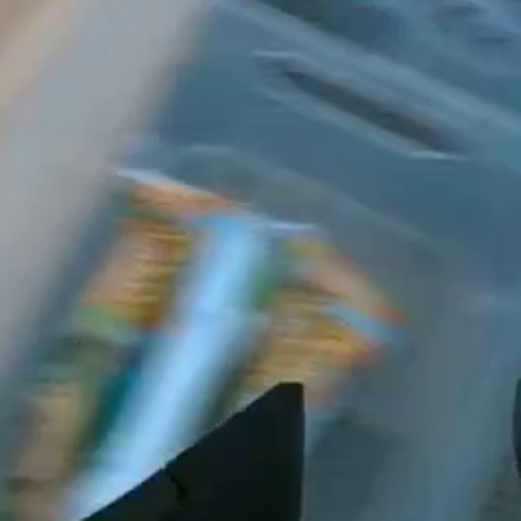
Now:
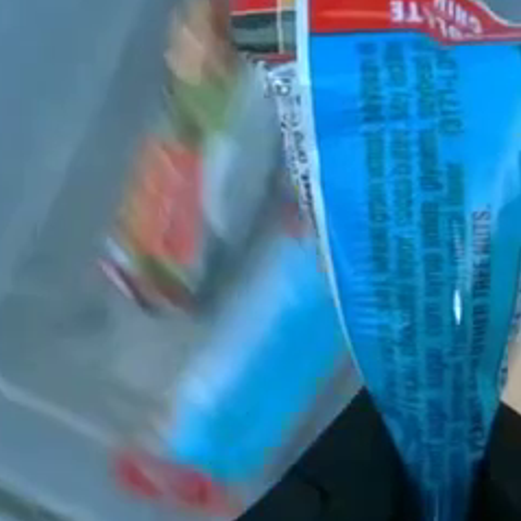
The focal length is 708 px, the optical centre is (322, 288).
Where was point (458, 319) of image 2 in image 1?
out of view
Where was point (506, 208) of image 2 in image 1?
out of view
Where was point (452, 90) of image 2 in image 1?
out of view
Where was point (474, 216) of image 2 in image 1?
out of view
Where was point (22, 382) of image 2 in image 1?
out of view
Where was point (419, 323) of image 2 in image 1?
out of view
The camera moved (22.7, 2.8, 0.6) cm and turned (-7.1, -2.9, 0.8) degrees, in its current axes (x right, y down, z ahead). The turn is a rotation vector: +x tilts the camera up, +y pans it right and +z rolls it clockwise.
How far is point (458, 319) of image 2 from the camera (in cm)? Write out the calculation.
Same point in image 1: out of view, so can't triangulate
Depth by eye ~ 7.2 cm
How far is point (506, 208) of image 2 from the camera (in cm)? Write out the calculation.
Same point in image 1: out of view, so can't triangulate
Depth by eye ~ 7.2 cm
